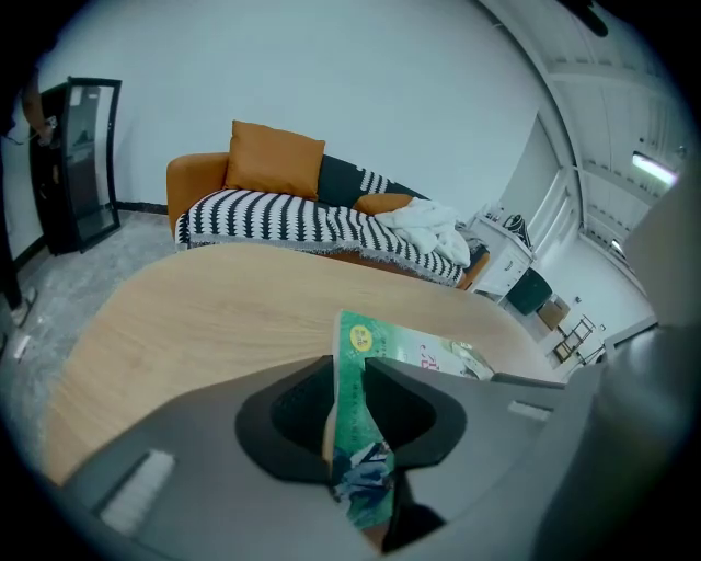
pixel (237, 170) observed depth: 61.3cm.
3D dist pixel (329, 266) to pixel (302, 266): 4.8cm.
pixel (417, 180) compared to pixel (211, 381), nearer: Pixel (211, 381).
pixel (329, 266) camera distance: 28.8cm.
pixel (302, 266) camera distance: 26.2cm.
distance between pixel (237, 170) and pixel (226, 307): 80.7cm.
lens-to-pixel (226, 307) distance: 15.7cm.
